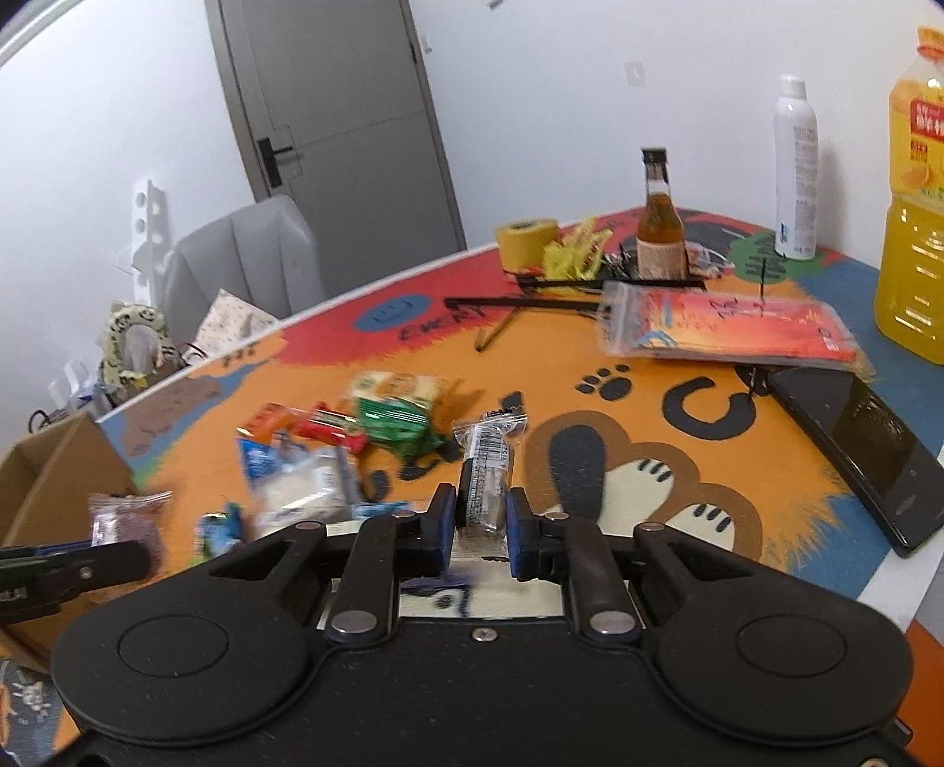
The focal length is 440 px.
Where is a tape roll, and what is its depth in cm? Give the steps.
Pixel: (523, 241)
Edge pixels: (499, 250), (556, 238)
Span in pixels = sqrt((556 - 499)**2 + (250 - 238)**2) = 58 px
Physical span ~ 7.2 cm
Distance = focal length * physical span / span in pixels = 440 * 7.2 / 58 = 54.6 cm
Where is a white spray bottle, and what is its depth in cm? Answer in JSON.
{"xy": [795, 118], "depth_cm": 34.1}
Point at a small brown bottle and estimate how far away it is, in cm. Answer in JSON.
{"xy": [660, 256], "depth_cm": 40.4}
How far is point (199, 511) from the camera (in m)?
0.288
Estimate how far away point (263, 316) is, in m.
1.012
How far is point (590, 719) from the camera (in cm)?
3.9
